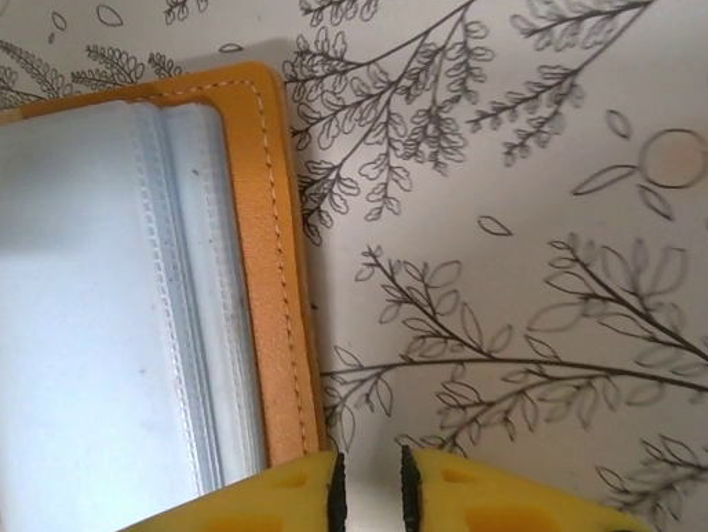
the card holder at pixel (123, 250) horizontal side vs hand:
left
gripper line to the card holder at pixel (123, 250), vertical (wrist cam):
34 mm up
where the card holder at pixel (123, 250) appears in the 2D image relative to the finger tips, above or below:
above
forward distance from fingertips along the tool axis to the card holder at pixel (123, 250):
20 mm
